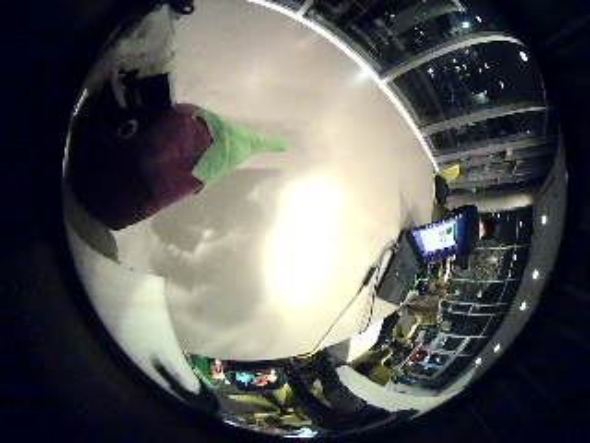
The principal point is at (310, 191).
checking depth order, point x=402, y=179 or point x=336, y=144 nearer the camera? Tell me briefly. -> Point x=336, y=144 is closer.
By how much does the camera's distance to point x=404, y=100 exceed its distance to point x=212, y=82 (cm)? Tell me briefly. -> About 154.5 cm further away.
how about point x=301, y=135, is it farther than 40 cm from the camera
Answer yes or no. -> no
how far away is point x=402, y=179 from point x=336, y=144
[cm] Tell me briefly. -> 35.7 cm
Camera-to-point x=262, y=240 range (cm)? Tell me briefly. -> 20.2 cm.
